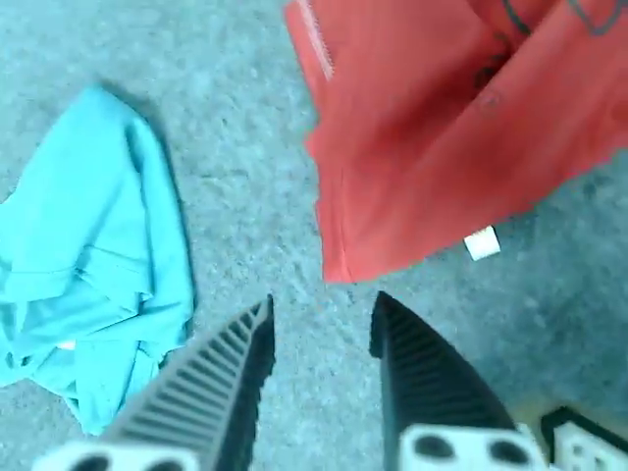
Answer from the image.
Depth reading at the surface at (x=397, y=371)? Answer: The surface at (x=397, y=371) sits about 0.098 meters away.
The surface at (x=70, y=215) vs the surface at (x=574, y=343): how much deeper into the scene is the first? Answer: 0.040 meters behind.
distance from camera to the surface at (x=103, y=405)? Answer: Estimated at 0.273 meters.
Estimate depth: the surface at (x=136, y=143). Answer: That's 0.252 meters.
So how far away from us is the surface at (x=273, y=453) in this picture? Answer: About 0.263 meters.
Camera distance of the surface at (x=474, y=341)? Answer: Somewhere near 0.224 meters.
